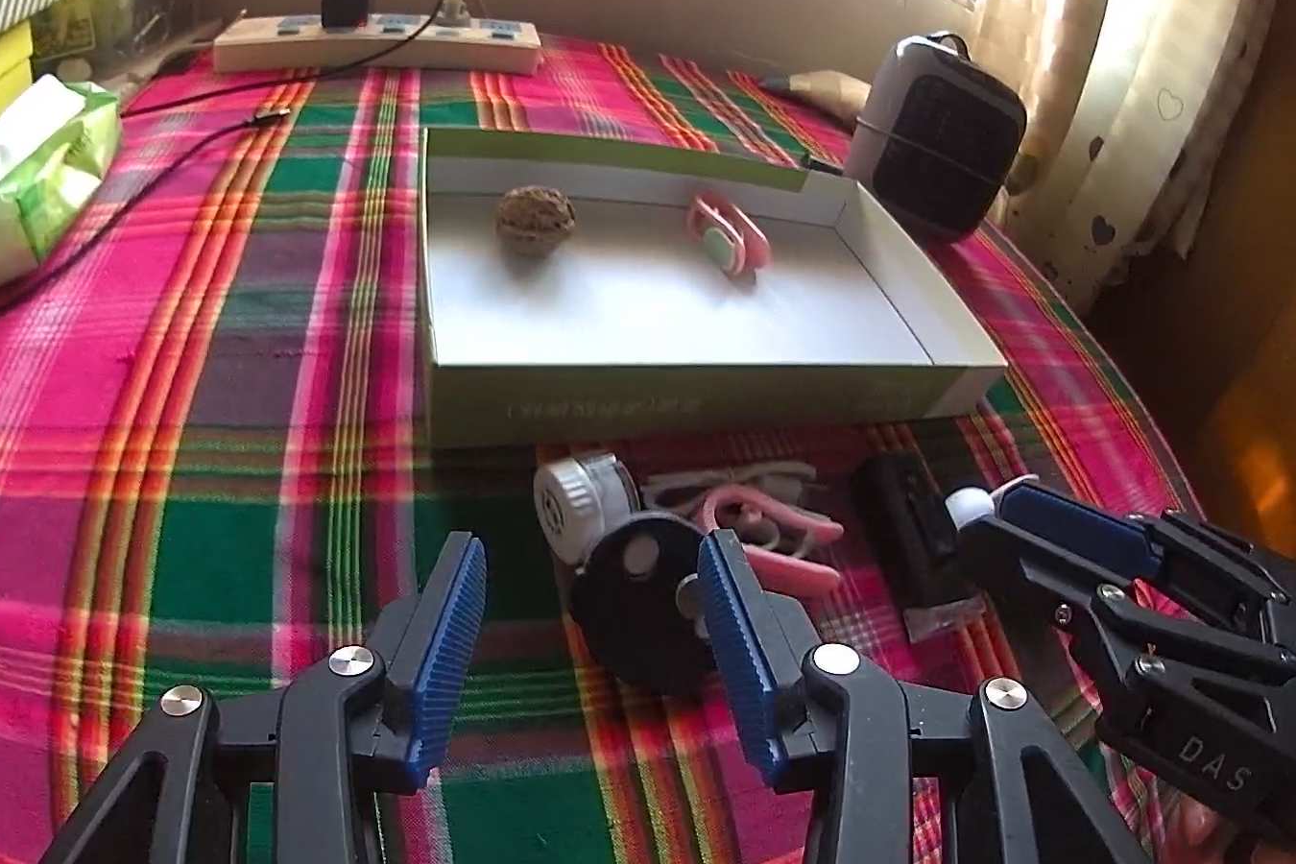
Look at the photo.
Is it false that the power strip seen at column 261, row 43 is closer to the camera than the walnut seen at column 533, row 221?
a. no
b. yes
b
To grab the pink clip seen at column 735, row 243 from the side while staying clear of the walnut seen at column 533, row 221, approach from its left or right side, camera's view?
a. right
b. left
a
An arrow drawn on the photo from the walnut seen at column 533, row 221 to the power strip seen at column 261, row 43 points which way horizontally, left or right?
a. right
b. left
b
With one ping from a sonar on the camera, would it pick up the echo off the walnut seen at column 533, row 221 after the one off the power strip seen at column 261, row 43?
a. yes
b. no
b
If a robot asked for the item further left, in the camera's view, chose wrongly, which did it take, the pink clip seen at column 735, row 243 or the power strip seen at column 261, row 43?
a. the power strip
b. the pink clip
b
